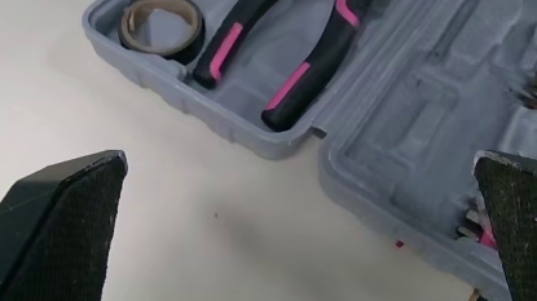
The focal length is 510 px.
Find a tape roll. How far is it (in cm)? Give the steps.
Position in the image: (183, 51)
Endpoints: (124, 14), (203, 36)
Size in pixels = √((203 - 124)² + (36 - 14)²) = 82 px
Physical size ≈ 4.1 cm
Depth = focal length · physical size / size in pixels = 510 · 4.1 / 82 = 25.5 cm
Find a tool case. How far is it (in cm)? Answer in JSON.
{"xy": [462, 26], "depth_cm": 25.0}
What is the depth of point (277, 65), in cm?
23.9
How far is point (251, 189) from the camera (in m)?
0.21
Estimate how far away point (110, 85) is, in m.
0.23
